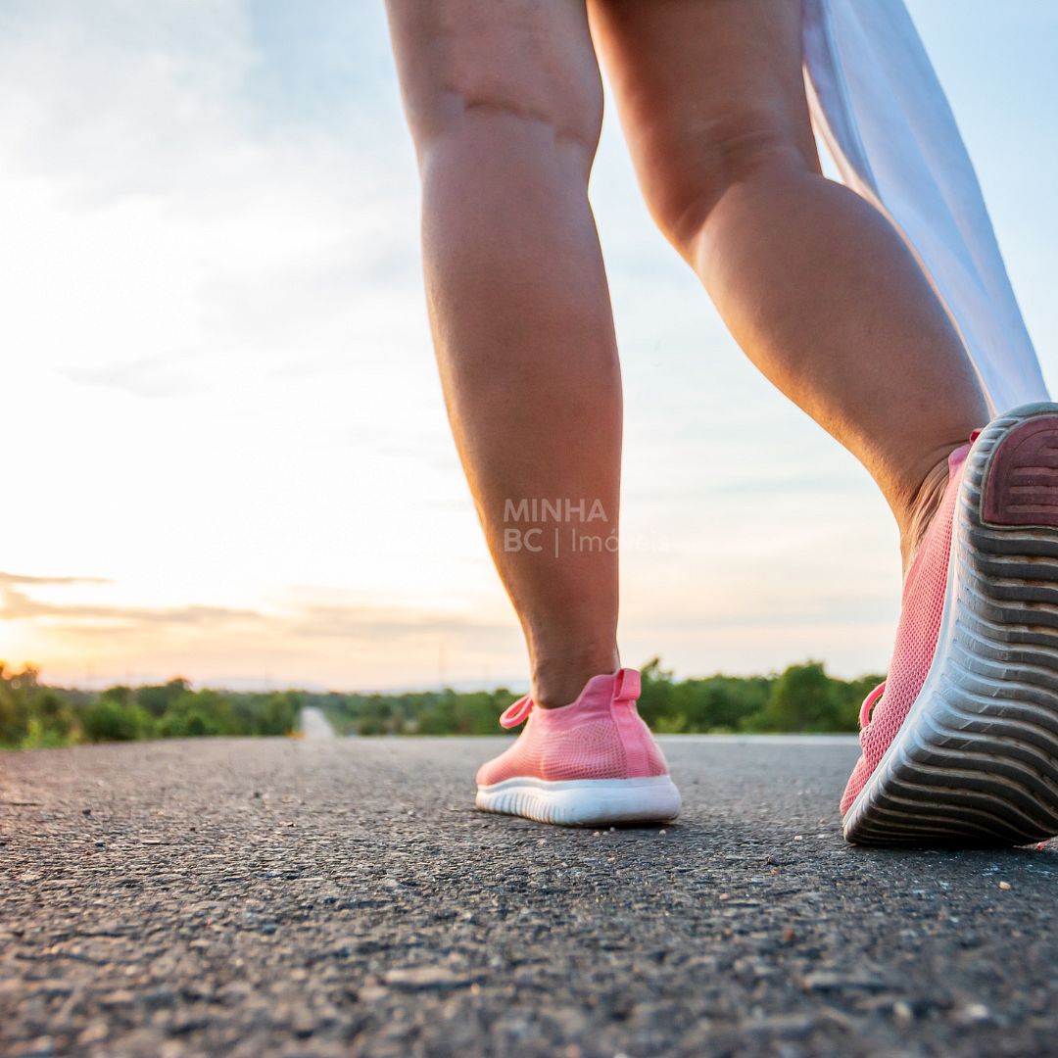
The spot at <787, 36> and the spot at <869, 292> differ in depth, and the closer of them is the spot at <869, 292>.
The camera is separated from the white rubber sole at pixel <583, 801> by 852 mm.
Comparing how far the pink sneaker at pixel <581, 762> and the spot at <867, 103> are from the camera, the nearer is the pink sneaker at pixel <581, 762>.
